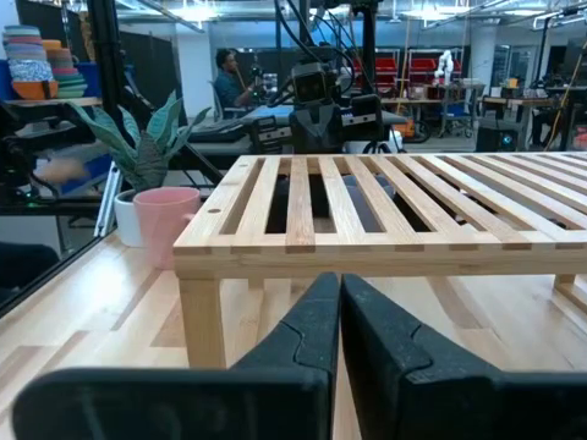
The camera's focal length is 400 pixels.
- Estimate the distance from the camera to pixel (301, 278).
- 21.6 centimetres
- Do you think pixel (310, 111) or pixel (509, 130) is closer to the camera?
- pixel (310, 111)
- what depth is pixel (435, 115) at
- 503.2 centimetres
- Is the gap between the camera and pixel (267, 273) smaller than 44 centimetres? Yes or no?
- yes
